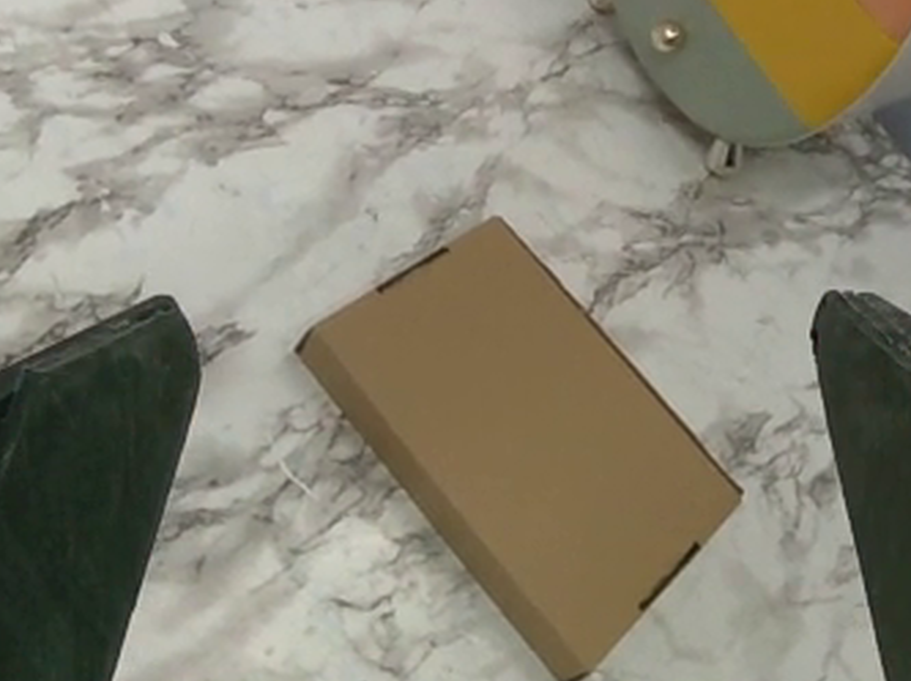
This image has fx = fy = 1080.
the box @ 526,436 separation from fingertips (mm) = 385
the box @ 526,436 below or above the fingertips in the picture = below
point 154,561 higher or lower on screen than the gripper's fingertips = lower
